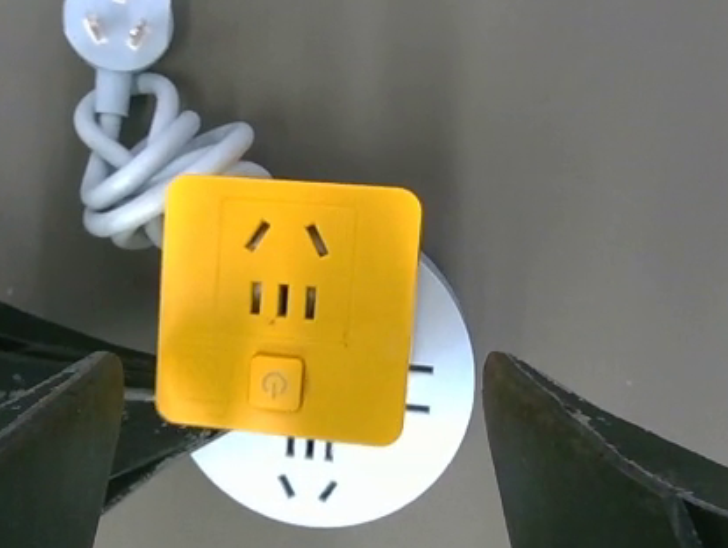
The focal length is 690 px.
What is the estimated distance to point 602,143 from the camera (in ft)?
0.765

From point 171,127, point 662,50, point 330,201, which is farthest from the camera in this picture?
point 662,50

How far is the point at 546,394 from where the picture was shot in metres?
0.118

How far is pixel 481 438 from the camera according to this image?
0.812ft

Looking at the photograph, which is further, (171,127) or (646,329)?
(646,329)

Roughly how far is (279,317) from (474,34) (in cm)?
13.1

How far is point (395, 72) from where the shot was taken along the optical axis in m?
0.235

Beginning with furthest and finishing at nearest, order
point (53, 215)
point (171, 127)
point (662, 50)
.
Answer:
point (53, 215)
point (662, 50)
point (171, 127)

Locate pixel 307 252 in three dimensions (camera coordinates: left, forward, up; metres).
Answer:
(0.013, 0.154, 0.005)

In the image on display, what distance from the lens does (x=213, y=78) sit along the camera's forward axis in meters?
0.239

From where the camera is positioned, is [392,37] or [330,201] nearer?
[330,201]

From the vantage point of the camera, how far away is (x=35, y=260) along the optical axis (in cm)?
25.2

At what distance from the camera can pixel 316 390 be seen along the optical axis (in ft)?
0.512

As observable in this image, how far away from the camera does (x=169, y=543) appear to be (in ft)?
0.857

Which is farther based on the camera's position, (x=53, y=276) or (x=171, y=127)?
(x=53, y=276)

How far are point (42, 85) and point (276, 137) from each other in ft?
0.294

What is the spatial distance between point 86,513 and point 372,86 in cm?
16.6

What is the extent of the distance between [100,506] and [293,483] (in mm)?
101

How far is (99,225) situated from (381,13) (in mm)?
117

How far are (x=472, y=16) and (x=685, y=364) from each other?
13.8 centimetres

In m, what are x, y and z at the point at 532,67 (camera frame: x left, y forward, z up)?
(-0.056, 0.232, 0.069)

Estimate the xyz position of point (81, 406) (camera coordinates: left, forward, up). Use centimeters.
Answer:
(5.0, 11.8, -2.3)

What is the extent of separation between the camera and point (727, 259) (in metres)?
0.235
